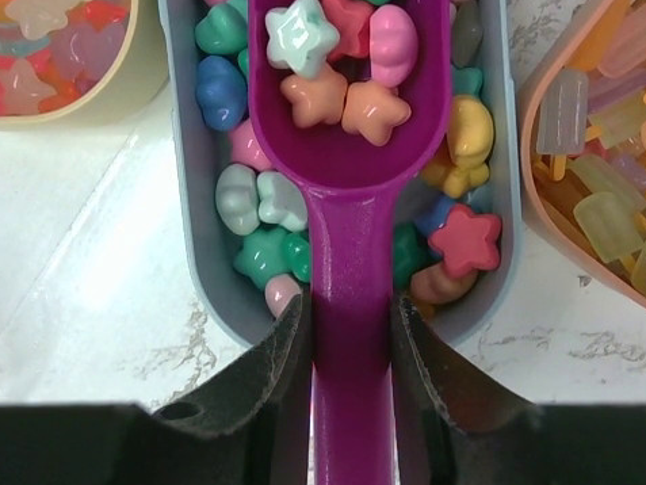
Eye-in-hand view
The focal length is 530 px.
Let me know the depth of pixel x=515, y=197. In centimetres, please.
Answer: 15.4 centimetres.
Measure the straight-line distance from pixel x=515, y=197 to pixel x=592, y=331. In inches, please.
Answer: 3.2 inches.
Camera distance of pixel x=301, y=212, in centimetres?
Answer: 18.3 centimetres.
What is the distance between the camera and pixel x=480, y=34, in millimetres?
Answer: 170 millimetres.
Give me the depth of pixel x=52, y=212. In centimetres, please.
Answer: 21.4 centimetres.
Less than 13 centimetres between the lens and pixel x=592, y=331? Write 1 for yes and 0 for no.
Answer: 0
